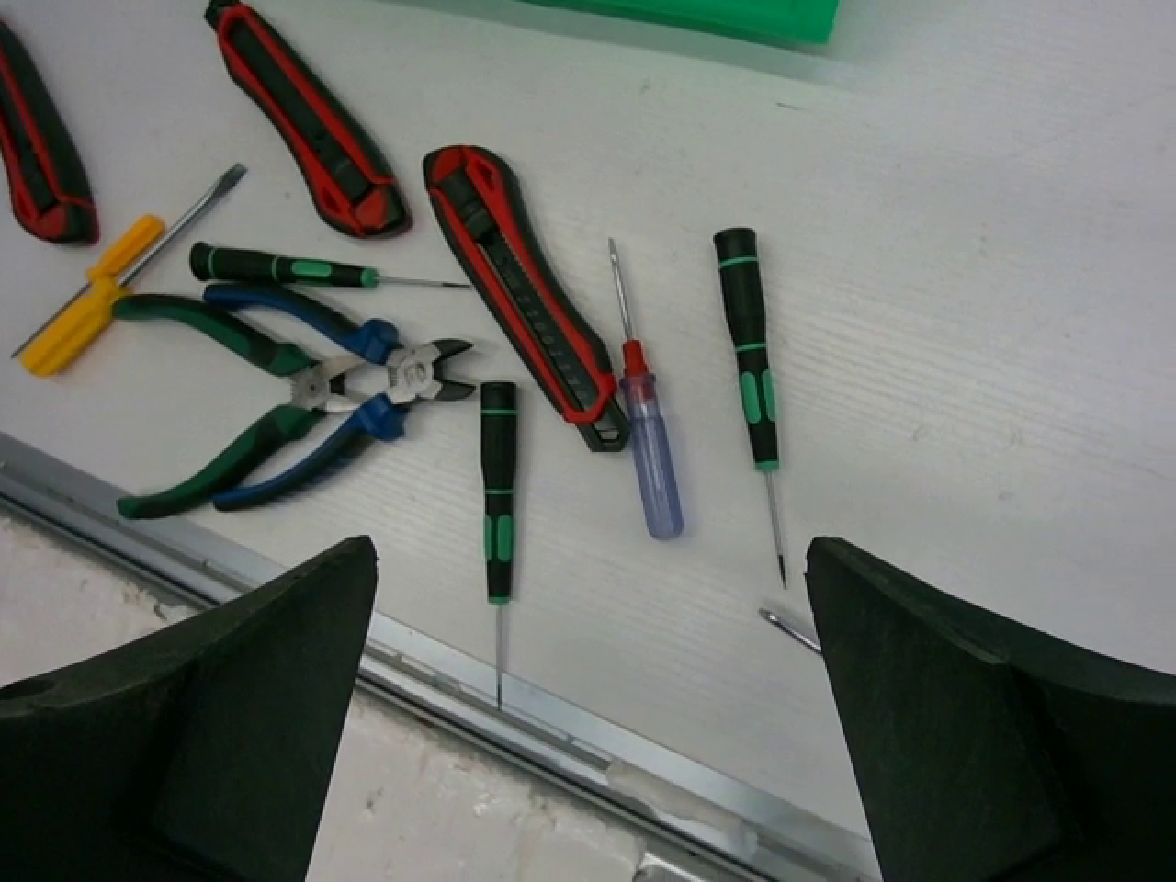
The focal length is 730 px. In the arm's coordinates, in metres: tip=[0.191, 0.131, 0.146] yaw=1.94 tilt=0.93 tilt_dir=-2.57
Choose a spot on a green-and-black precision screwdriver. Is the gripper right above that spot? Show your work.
Green-and-black precision screwdriver: at (500, 395)
Where the gripper would land: (690, 523)
Gap right in the picture ≈ -0.079 m
Gap up in the picture ≈ 0.054 m
Picture right, in the arm's axes = (cos(yaw), sin(yaw)) = (cos(1.94), sin(1.94)) = (-0.361, 0.933)
Picture up, in the arm's axes = (-sin(yaw), cos(yaw)) = (-0.933, -0.361)
Move = gap right × picture right + gap up × picture up = -0.079 × (-0.361, 0.933) + 0.054 × (-0.933, -0.361) = (-0.022, -0.093) m
Goal = tip + move = (0.191, 0.131) + (-0.022, -0.093) = (0.169, 0.038) m
Distance to move = √((-0.022)² + (-0.093)²) = 0.096 m
Lined up (within 0.02 m)? 0.096 ≥ 0.02, so no
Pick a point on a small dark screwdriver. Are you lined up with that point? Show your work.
Small dark screwdriver: at (214, 265)
Where the gripper would land: (690, 523)
Gap right in the picture ≈ -0.226 m
Gap up in the picture ≈ 0.124 m
Picture right, in the arm's axes = (cos(yaw), sin(yaw)) = (cos(1.94), sin(1.94)) = (-0.361, 0.933)
Picture up, in the arm's axes = (-sin(yaw), cos(yaw)) = (-0.933, -0.361)
Move = gap right × picture right + gap up × picture up = -0.226 × (-0.361, 0.933) + 0.124 × (-0.933, -0.361) = (-0.034, -0.256) m
Goal = tip + move = (0.191, 0.131) + (-0.034, -0.256) = (0.157, -0.125) m
Distance to move = √((-0.034)² + (-0.256)²) = 0.258 m
Lined up (within 0.02 m)? 0.258 ≥ 0.02, so no
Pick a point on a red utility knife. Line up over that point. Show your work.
Red utility knife: at (350, 175)
Where the gripper would land: (690, 523)
Gap right in the picture ≈ -0.149 m
Gap up in the picture ≈ 0.157 m
Picture right, in the arm's axes = (cos(yaw), sin(yaw)) = (cos(1.94), sin(1.94)) = (-0.361, 0.933)
Picture up, in the arm's axes = (-sin(yaw), cos(yaw)) = (-0.933, -0.361)
Move = gap right × picture right + gap up × picture up = -0.149 × (-0.361, 0.933) + 0.157 × (-0.933, -0.361) = (-0.093, -0.196) m
Goal = tip + move = (0.191, 0.131) + (-0.093, -0.196) = (0.098, -0.065) m
Distance to move = √((-0.093)² + (-0.196)²) = 0.217 m
Lined up to begin with (within 0.02 m)? 0.217 ≥ 0.02, so no
